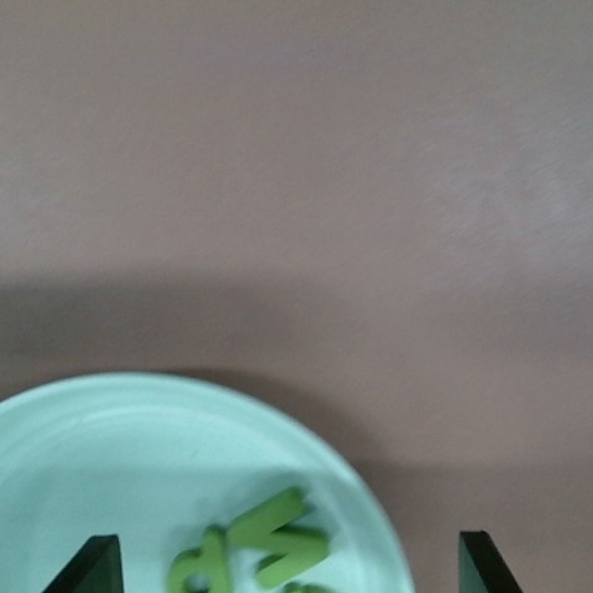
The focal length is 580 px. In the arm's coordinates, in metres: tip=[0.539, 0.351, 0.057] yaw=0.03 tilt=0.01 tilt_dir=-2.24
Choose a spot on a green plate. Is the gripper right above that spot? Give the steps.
Green plate: pixel (153, 460)
Going straight down, the gripper lands at: (300, 476)
Offset right in the picture ≈ -0.055 m
Offset up in the picture ≈ 0.007 m
Picture right, in the arm's axes = (cos(yaw), sin(yaw)) = (cos(0.03), sin(0.03)) = (1.000, 0.030)
Picture up, in the arm's axes = (-sin(yaw), cos(yaw)) = (-0.030, 1.000)
Move = offset right × picture right + offset up × picture up = -0.055 × (1.000, 0.030) + 0.007 × (-0.030, 1.000) = (-0.055, 0.005) m
Goal = tip + move = (0.539, 0.351) + (-0.055, 0.005) = (0.484, 0.356) m
Distance to move = √((-0.055)² + 0.005²) = 0.055 m
Lined up (within 0.02 m)? 0.055 ≥ 0.02, so no
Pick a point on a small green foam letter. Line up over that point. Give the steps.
Small green foam letter: pixel (199, 575)
Going straight down, the gripper lands at: (300, 476)
Offset right in the picture ≈ -0.040 m
Offset up in the picture ≈ -0.040 m
Picture right, in the arm's axes = (cos(yaw), sin(yaw)) = (cos(0.03), sin(0.03)) = (1.000, 0.030)
Picture up, in the arm's axes = (-sin(yaw), cos(yaw)) = (-0.030, 1.000)
Move = offset right × picture right + offset up × picture up = -0.040 × (1.000, 0.030) + (-0.040) × (-0.030, 1.000) = (-0.039, -0.041) m
Goal = tip + move = (0.539, 0.351) + (-0.039, -0.041) = (0.500, 0.310) m
Distance to move = √((-0.039)² + (-0.041)²) = 0.057 m
Lined up before moving (within 0.02 m)? 0.057 ≥ 0.02, so no
